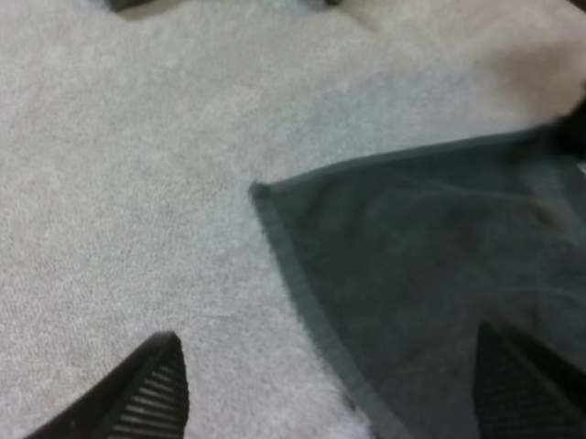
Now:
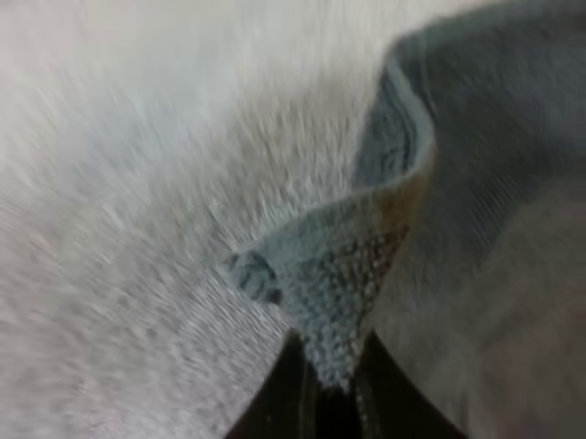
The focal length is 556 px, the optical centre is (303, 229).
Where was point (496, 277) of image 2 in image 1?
[487, 185]
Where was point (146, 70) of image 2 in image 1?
[270, 32]
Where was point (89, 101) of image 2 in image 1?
[232, 38]
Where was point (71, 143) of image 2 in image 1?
[216, 56]
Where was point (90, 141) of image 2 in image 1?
[227, 58]
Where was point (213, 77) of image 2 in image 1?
[311, 45]
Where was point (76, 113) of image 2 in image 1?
[223, 43]
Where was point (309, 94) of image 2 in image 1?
[370, 67]
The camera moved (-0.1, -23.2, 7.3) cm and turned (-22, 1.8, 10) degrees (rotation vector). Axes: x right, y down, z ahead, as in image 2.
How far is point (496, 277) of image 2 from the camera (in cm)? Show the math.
Match in image 1: (487, 185)
Lens distortion: small
Corrected for the turn = (487, 185) rotated by (22, -1.8, -10) degrees = (458, -81)
Disparity in y = -81 - 277 = -358 px
Pixels from centre = -81 - 229 = -310 px
Depth = (focal length * move down - pixels from centre * move ahead) / disparity = (556 * (-23.2) - (-310) * 7.3) / (-358) = (-12899.2 - (-2263)) / (-358) = -10636.2 / (-358) = 29.7 cm
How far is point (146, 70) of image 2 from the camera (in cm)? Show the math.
Match in image 1: (270, 32)
Lens distortion: small
Corrected for the turn = (270, 32) rotated by (22, -1.8, -10) degrees = (177, -249)
Disparity in y = -249 - 70 = -319 px
Pixels from centre = -249 - 229 = -478 px
Depth = (focal length * move down - pixels from centre * move ahead) / disparity = (556 * (-23.2) - (-478) * 7.3) / (-319) = (-12899.2 - (-3489.4)) / (-319) = -9409.8 / (-319) = 29.5 cm
